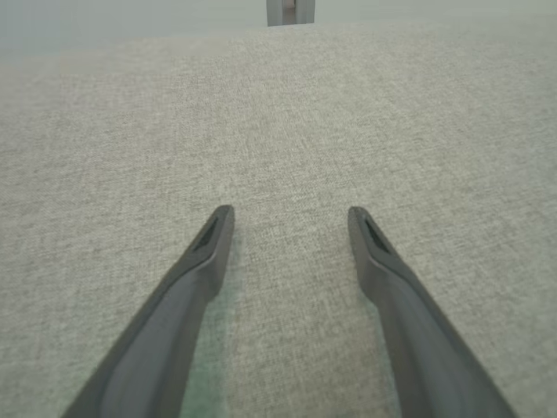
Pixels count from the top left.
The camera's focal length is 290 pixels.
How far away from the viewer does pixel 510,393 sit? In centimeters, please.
around 7.8 centimeters

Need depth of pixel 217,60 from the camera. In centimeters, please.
around 21.0 centimeters

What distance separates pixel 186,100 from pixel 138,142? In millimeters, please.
around 43 millimeters

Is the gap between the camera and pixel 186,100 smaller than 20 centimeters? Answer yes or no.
yes

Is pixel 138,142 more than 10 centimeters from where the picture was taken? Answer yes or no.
yes

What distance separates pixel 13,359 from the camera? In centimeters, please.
around 8.3 centimeters

